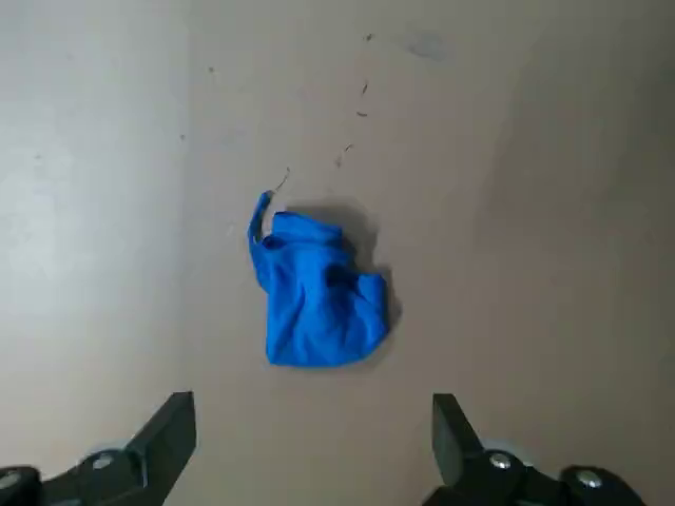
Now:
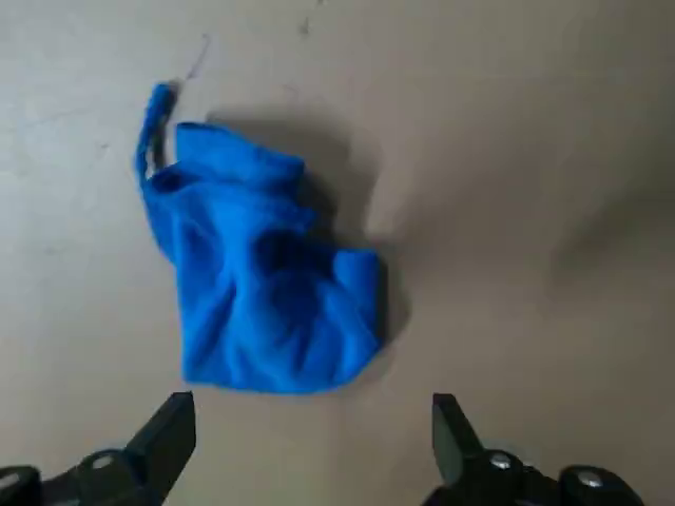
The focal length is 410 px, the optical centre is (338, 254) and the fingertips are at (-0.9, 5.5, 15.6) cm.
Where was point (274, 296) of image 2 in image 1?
[328, 302]
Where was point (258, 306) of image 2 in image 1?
[318, 309]
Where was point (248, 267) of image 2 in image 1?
[314, 287]
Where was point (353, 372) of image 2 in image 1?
[371, 348]
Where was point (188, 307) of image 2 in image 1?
[275, 315]
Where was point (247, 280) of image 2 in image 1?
[313, 295]
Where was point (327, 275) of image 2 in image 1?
[354, 290]
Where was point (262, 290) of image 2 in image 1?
[322, 299]
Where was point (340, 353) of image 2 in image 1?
[364, 336]
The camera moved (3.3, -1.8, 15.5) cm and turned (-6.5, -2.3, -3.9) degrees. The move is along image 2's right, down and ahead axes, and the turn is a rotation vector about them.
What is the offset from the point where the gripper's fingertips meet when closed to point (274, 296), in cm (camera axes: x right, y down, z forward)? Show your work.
Same point in image 1: (328, 302)
Lens distortion: small
Corrected for the turn = (328, 302) rotated by (6.5, 2.3, 3.9) degrees = (343, 255)
Parallax in x = 343 − 274 = 69 px
Pixels from centre = 343 − 338 = 5 px
Depth = (focal length × move right − pixels from centre × move ahead) / parallax = (410 × 3.3 − 5 × 15.5) / 69 = (1353 − 77.5) / 69 = 1275.5 / 69 = 18.5 cm
Right of the camera = (x − centre x) × depth / focal length = (274 − 338) × 18.5 / 410 = -2.9 cm
Down from the camera = (y − centre y) × depth / focal length = (296 − 254) × 18.5 / 410 = 1.9 cm
From the fingertips = (right, down, depth) − fingertips = (-2.9, 1.9, 18.5) − (-0.9, 5.5, 15.6) = (-2.0, -3.6, 2.9) cm
Between the fingers? no
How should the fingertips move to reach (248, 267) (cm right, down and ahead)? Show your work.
Same point in image 1: (314, 287)
Lens distortion: small
Corrected for the turn = (314, 287) rotated by (6.5, 2.3, 3.9) degrees = (330, 239)
Parallax in x = 330 − 248 = 82 px
Pixels from centre = 330 − 338 = -8 px
Depth = (focal length × move right − pixels from centre × move ahead) / parallax = (410 × 3.3 − (-8) × 15.5) / 82 = (1353 − (-124)) / 82 = 1477 / 82 = 18.0 cm
Right of the camera = (x − centre x) × depth / focal length = (248 − 338) × 18.0 / 410 = -4.0 cm
Down from the camera = (y − centre y) × depth / focal length = (267 − 254) × 18.0 / 410 = 0.6 cm
From the fingertips = (right, down, depth) − fingertips = (-4.0, 0.6, 18.0) − (-0.9, 5.5, 15.6) = (-3.1, -4.9, 2.4) cm
Between the fingers? no
